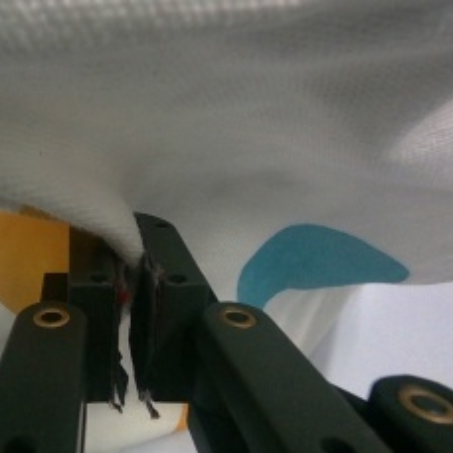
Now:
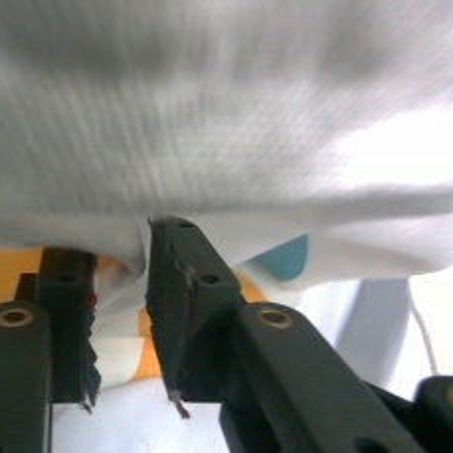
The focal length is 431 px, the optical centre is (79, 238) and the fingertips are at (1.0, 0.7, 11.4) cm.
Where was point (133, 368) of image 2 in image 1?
[175, 424]
